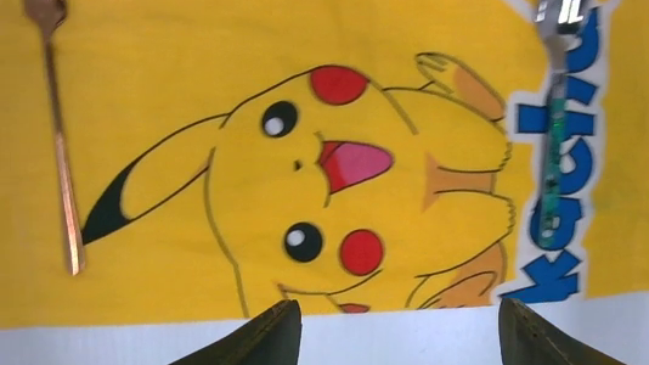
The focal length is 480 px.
1. How far in front of the tool tip does the fork at 52,11 sit along the tool axis, ignoring sideways offset? No need to be exact. Say it as you would aloud.
two hundred twelve millimetres
2. Relative to the gripper, how far over to the left or right is the fork at 52,11? No need to be exact. Say it as you would aloud.
left by two hundred twelve millimetres
